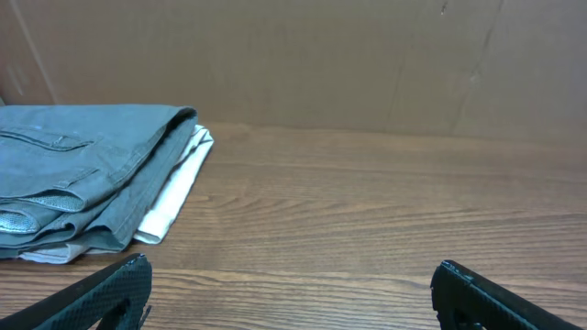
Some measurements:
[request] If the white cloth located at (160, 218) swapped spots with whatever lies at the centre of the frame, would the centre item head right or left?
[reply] Left.
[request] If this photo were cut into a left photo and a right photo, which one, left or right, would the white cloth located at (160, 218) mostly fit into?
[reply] Left.
